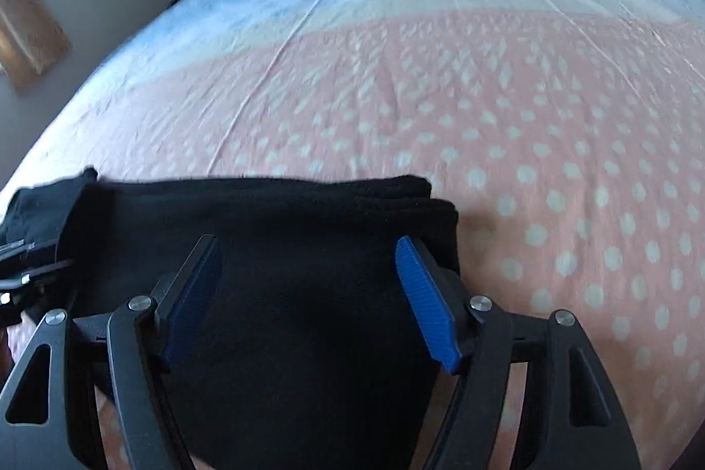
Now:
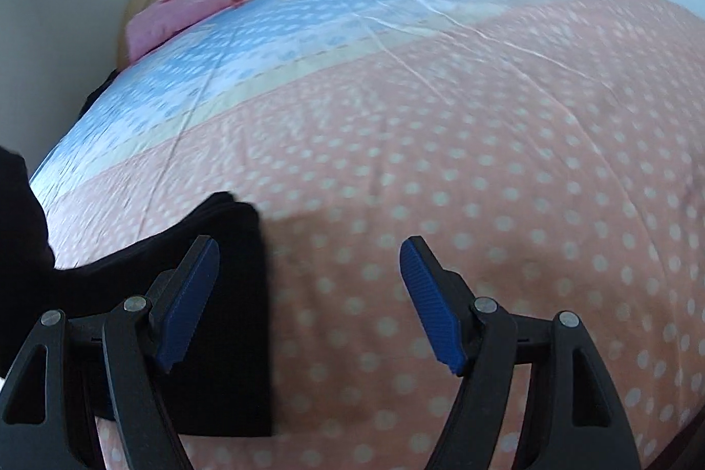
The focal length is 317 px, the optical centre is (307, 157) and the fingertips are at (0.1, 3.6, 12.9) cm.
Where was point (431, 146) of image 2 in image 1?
[648, 169]
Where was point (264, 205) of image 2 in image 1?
[429, 176]
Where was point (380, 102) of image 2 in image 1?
[574, 78]
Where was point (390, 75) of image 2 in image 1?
[575, 45]
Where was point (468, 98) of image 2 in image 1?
[669, 117]
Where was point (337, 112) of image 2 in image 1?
[521, 71]
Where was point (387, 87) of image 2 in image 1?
[577, 60]
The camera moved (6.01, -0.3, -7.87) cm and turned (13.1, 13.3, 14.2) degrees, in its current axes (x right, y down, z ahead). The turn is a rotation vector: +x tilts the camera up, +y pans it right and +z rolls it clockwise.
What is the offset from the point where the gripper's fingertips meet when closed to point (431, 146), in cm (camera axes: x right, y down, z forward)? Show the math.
In image 1: (648, 169)
Lens distortion: too large to triangulate
Depth by eye ≈ 20.4 cm
Right of the camera ≈ 8.5 cm
Down from the camera ≈ -0.7 cm
Offset = (right, down, depth) - fingertips = (8.5, -0.7, 20.4) - (0.1, 3.6, 12.9) = (8.4, -4.3, 7.5) cm
Between the fingers? no
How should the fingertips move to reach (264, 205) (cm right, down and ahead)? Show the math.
In image 1: (429, 176)
Lens distortion: small
Corrected for the turn = (429, 176) rotated by (-13.1, -13.3, -14.2) degrees = (363, 226)
Disparity in x = 363 - 264 = 99 px
Pixels from centre = 363 - 307 = 56 px
Depth = (focal length · move right - pixels from centre · move ahead) / disparity = (317 · 6.01 - 56 · (-7.87)) / 99 = (1905.17 - (-440.72)) / 99 = 2345.89 / 99 = 23.7 cm
Right of the camera = (x - centre x) · depth / focal length = (264 - 307) · 23.7 / 317 = -3.2 cm
Down from the camera = (y - centre y) · depth / focal length = (205 - 157) · 23.7 / 317 = 3.6 cm
Offset = (right, down, depth) - fingertips = (-3.2, 3.6, 23.7) - (0.1, 3.6, 12.9) = (-3.3, 0.0, 10.8) cm
Between the fingers? no
